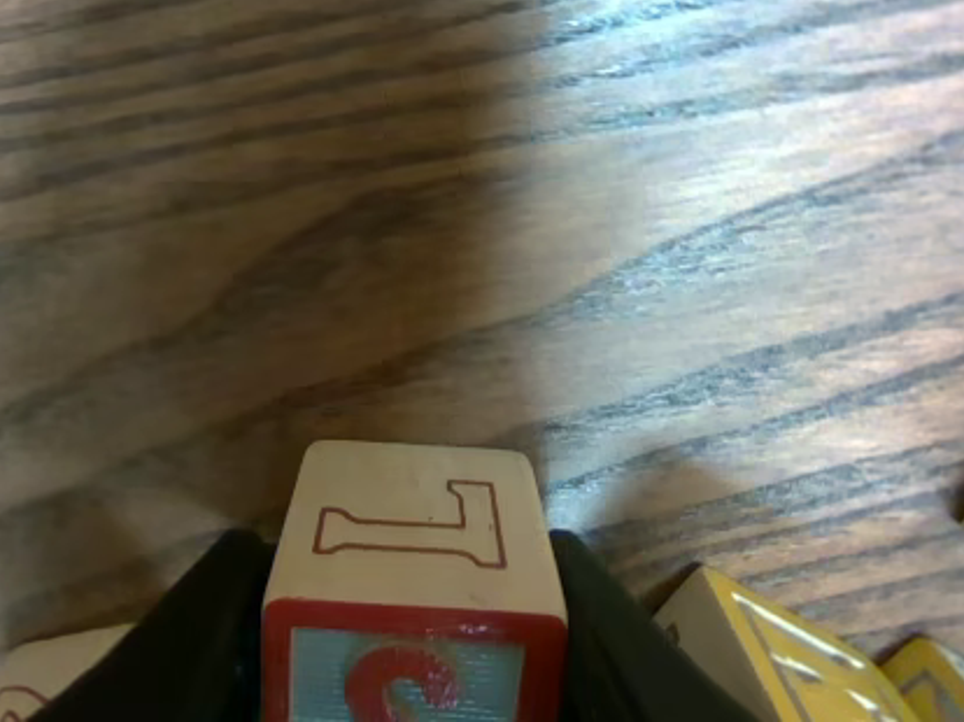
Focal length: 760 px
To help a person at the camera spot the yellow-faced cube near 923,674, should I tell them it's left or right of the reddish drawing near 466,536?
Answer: Right
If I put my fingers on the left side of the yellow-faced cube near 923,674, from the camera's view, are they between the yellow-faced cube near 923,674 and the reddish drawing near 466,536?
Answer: Yes
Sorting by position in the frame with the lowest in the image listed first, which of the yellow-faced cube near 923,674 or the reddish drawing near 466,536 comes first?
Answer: The yellow-faced cube
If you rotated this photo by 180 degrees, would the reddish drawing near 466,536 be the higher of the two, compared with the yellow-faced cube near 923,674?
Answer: No
